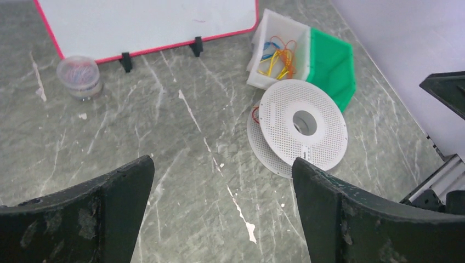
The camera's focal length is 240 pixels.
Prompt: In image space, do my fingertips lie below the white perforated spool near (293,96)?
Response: yes

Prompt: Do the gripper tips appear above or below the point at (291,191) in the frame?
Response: above

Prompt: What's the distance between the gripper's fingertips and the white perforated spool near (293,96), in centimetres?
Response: about 37.0 cm

